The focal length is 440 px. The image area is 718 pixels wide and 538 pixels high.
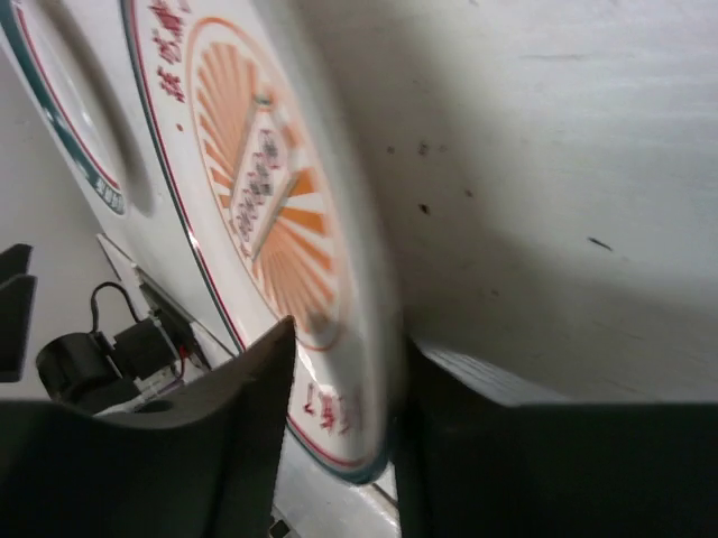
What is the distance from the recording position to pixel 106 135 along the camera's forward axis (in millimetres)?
290

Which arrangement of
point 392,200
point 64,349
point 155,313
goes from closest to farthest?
point 392,200 → point 64,349 → point 155,313

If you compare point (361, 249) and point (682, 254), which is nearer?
point (682, 254)

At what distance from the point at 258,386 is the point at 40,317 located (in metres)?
0.815

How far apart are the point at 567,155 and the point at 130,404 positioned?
1.724 ft

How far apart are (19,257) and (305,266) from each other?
416 millimetres

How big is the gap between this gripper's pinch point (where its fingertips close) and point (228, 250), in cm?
7.8

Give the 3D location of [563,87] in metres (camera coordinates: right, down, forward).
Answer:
(0.032, -0.030, 0.069)

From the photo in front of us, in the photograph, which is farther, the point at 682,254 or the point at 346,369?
the point at 346,369

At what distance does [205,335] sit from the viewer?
0.418 metres

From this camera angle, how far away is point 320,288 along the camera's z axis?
0.144 metres

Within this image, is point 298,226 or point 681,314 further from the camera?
point 298,226

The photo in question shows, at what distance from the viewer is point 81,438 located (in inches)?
1.59

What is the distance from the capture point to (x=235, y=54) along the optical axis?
0.408 feet

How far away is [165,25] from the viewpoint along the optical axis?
0.482ft

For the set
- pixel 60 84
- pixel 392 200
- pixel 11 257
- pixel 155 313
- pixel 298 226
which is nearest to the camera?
pixel 392 200

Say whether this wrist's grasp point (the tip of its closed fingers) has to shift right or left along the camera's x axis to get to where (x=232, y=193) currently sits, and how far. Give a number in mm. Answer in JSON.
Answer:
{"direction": "left", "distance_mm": 43}

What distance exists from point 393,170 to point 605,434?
8.6cm

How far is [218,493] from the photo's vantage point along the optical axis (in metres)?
0.069

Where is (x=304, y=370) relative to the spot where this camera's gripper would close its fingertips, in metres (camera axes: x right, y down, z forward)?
(-0.015, 0.021, 0.025)

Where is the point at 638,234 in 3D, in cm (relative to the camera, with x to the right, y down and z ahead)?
(4.6, -0.7, 7.2)

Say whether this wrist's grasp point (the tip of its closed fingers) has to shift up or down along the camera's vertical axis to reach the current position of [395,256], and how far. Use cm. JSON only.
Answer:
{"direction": "up", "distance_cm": 2.2}

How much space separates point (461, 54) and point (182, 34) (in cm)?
10.5

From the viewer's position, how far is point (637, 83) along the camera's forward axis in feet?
0.201

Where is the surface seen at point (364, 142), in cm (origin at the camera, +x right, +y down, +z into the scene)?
(0.1, -3.4, 11.2)

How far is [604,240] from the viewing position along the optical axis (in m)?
0.076

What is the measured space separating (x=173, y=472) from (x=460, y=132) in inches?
3.02
